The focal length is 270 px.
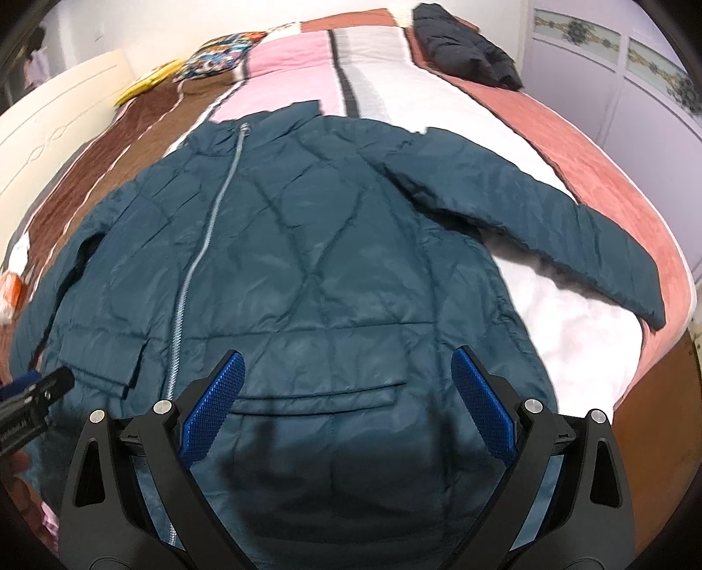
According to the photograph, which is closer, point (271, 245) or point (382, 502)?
point (382, 502)

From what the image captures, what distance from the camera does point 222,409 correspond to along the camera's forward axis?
8.3 cm

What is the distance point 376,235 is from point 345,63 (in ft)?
3.28

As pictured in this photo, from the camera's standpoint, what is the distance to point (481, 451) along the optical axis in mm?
119

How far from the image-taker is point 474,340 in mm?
167

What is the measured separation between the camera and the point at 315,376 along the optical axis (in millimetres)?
155

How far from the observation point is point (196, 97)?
0.74 meters

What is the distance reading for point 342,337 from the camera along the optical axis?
0.17 metres

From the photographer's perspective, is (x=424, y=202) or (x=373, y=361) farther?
(x=424, y=202)

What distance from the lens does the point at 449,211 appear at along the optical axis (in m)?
0.21

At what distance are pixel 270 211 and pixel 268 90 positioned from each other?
0.59 m

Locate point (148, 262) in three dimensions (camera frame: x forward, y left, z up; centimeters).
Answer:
(21.4, 19.9, 1.8)

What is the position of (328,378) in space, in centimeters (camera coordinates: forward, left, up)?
(15.4, 1.2, -5.9)

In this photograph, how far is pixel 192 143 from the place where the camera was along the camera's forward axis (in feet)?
1.14

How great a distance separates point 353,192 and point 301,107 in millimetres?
253

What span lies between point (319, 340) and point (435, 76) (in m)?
0.89

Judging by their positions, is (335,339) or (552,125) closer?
(335,339)

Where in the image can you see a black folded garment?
[464,48]
